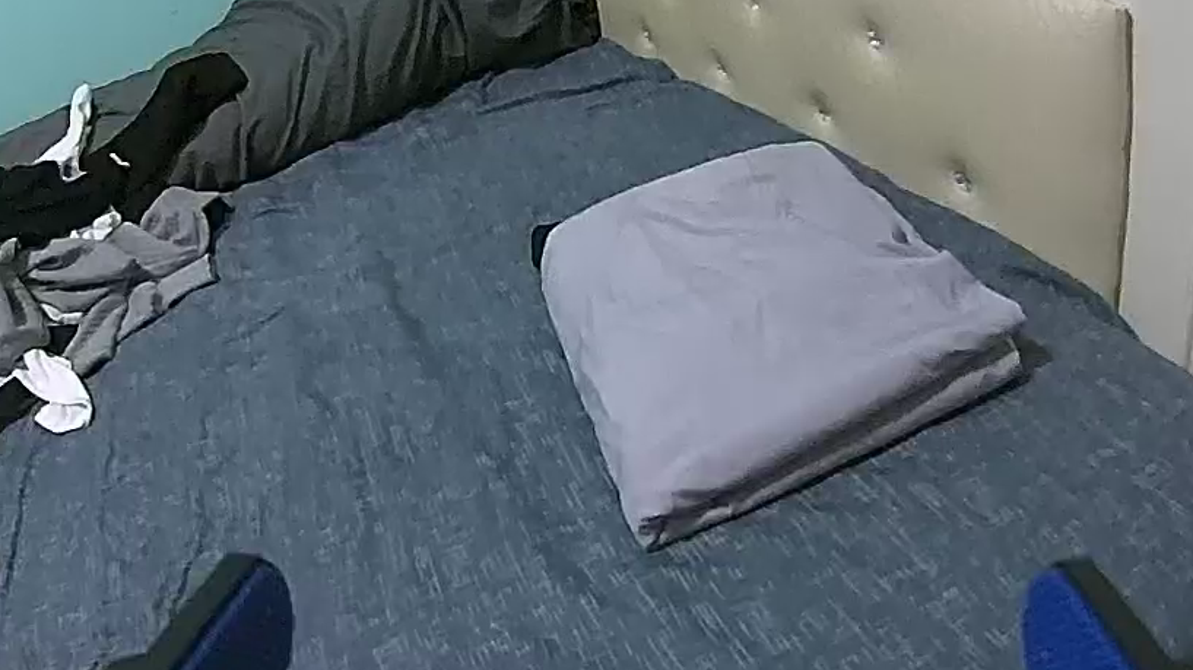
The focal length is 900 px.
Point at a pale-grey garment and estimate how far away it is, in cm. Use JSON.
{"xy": [752, 320], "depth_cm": 58.7}
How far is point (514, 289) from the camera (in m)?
0.80
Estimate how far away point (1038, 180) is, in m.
0.61
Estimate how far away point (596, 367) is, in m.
0.61
